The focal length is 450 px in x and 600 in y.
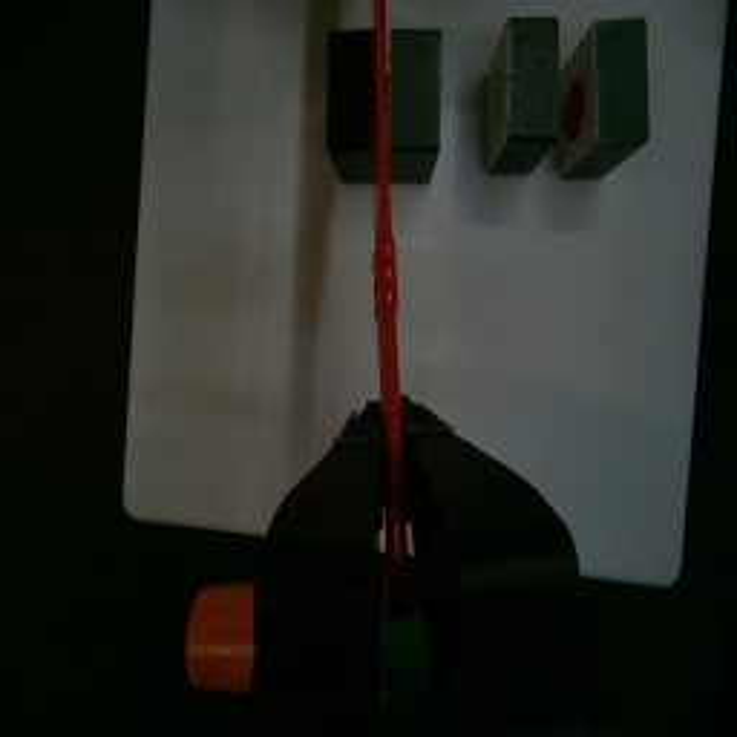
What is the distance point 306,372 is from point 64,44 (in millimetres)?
169

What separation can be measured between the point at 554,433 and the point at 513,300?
5.3 cm

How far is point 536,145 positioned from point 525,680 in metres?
0.161

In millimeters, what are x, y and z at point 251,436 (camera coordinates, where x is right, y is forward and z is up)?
(-59, 223, -25)

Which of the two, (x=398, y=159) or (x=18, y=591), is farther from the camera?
(x=18, y=591)

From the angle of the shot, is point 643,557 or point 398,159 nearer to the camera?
point 398,159

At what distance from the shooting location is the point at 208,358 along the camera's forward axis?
22.2 centimetres

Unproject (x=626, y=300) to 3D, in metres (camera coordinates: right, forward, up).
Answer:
(0.124, 0.217, 0.025)

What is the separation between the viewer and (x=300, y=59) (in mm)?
217

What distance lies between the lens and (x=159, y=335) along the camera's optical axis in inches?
8.75

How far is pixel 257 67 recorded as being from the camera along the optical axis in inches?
8.55

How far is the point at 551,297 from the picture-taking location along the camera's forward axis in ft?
0.715

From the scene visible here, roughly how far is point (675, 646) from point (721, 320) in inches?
4.84

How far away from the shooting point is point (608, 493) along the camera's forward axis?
8.69 inches

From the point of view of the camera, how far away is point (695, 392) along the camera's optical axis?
21.8 cm

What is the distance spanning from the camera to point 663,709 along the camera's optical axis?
22.4cm

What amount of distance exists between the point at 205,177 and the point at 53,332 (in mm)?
97

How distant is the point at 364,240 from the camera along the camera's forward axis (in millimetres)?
219

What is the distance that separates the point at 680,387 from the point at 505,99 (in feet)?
0.449

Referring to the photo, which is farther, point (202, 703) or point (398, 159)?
point (202, 703)

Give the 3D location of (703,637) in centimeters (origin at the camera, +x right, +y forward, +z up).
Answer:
(16.6, 22.2, -10.0)
